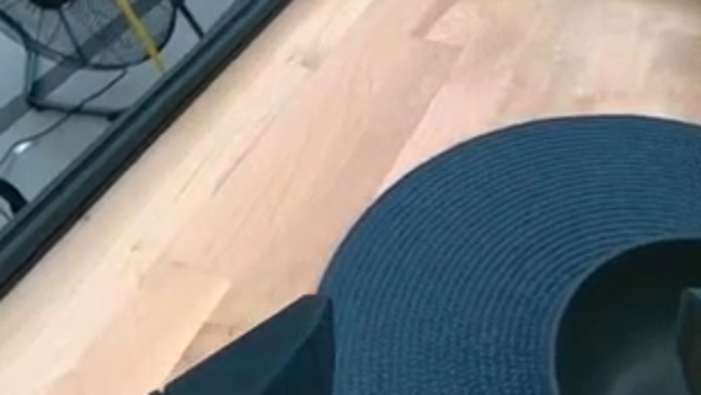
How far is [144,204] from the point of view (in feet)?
1.551

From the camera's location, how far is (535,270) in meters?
0.409

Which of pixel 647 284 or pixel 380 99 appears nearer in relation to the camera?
pixel 647 284

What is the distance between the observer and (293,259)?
1.424 feet

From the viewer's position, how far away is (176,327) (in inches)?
16.00

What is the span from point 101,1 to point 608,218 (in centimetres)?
160.1

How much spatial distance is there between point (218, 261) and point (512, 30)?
30.5 centimetres

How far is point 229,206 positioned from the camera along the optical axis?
1.535ft

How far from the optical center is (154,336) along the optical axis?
0.403 m

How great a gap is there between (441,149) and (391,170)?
3.9 centimetres

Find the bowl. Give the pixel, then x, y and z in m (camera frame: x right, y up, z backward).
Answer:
[638,393], at (0.139, -0.095, -0.344)

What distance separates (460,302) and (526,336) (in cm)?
4.0

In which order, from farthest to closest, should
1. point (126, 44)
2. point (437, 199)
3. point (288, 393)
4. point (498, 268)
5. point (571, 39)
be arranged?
point (126, 44)
point (571, 39)
point (437, 199)
point (498, 268)
point (288, 393)

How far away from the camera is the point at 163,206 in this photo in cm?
47.2

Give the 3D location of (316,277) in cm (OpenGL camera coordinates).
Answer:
(-1.8, -4.5, -42.3)

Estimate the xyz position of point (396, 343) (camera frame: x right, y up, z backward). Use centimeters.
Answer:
(2.5, -7.6, -38.4)

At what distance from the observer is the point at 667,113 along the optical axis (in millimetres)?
502

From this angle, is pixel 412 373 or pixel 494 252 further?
pixel 494 252
